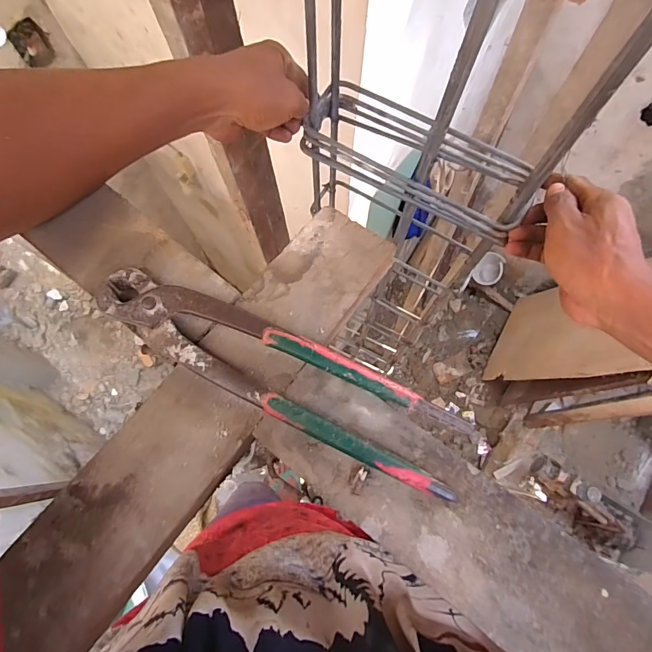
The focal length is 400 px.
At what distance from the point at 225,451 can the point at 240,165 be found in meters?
0.686

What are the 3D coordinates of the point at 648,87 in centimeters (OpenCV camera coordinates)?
(138.0, -102.0, 169.5)

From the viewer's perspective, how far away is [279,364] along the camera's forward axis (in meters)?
0.231

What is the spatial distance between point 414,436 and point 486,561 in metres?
0.064

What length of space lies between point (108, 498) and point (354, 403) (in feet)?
0.448

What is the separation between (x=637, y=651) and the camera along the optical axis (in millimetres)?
177

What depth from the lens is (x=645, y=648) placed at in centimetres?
17.7

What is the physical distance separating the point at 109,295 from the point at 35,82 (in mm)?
110

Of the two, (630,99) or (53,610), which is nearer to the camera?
(53,610)

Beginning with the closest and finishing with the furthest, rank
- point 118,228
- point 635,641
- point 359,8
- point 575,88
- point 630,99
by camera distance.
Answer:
point 635,641 → point 118,228 → point 575,88 → point 359,8 → point 630,99

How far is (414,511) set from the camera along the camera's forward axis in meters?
0.201

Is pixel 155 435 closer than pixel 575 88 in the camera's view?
Yes

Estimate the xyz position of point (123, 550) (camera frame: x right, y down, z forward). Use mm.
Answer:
(-100, 111, 196)

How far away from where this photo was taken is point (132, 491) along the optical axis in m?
0.204

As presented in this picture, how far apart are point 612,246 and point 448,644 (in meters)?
0.277

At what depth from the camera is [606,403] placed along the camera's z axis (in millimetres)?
2149

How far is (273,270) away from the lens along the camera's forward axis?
0.825 feet

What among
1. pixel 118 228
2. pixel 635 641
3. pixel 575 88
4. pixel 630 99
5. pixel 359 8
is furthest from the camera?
pixel 630 99

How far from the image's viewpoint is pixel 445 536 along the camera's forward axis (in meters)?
0.196

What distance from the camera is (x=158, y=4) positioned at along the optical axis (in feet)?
1.618

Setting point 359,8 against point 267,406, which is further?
point 359,8

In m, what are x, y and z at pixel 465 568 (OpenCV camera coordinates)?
(0.066, 0.115, 0.191)

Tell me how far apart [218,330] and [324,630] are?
181mm
